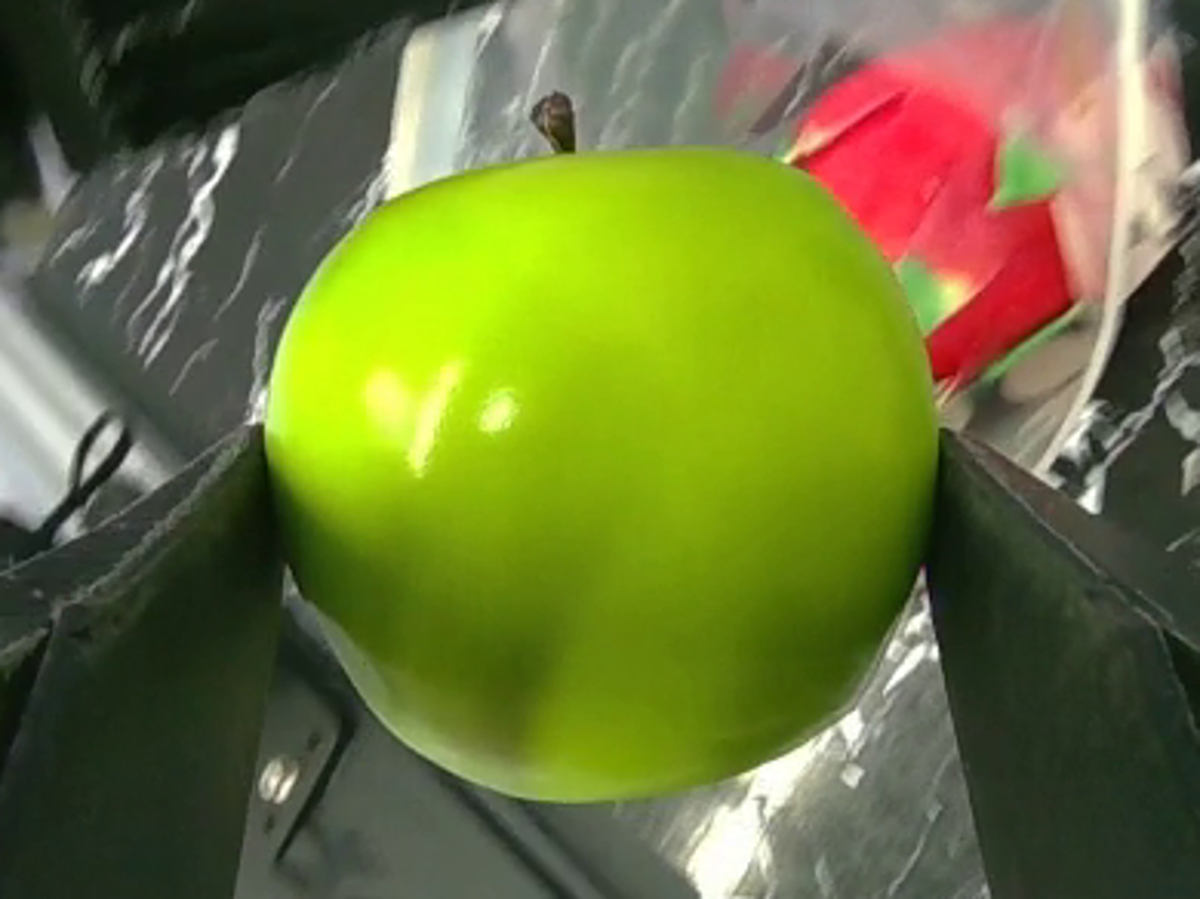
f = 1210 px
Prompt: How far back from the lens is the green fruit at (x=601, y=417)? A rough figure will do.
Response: It's roughly 11 centimeters from the lens.

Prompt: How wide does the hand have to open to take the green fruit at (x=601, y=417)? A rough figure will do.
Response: 7 centimeters or so.

